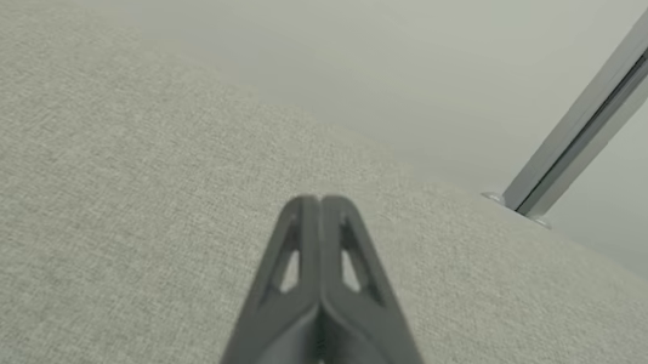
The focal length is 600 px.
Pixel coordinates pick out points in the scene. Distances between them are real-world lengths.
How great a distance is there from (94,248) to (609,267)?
0.38 metres

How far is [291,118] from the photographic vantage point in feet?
1.39

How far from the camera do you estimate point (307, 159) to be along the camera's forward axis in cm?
37.8

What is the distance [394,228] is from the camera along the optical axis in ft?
1.14

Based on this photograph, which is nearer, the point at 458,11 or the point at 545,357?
the point at 545,357

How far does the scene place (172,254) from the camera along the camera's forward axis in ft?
0.85

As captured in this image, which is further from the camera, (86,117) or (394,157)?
(394,157)

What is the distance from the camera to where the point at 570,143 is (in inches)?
28.59

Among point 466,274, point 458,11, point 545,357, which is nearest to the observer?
point 545,357

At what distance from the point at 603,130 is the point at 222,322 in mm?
613

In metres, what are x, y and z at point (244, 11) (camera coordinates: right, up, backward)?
(-0.094, 0.203, -0.708)

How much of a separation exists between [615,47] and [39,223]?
0.63 meters

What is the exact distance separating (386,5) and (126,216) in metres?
0.49

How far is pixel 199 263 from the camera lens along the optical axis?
26.0 cm

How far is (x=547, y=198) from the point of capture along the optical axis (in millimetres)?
767

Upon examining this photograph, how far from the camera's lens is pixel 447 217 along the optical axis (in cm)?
39.5

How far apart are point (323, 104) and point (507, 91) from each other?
8.83 inches

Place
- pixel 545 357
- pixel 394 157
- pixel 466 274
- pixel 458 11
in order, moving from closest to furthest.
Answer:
1. pixel 545 357
2. pixel 466 274
3. pixel 394 157
4. pixel 458 11

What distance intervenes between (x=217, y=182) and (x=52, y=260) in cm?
10.0

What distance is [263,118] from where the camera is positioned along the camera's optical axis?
0.41 meters

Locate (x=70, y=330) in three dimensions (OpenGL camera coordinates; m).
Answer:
(-0.089, -0.053, -0.211)

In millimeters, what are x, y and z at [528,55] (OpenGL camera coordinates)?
(235, 145, -674)
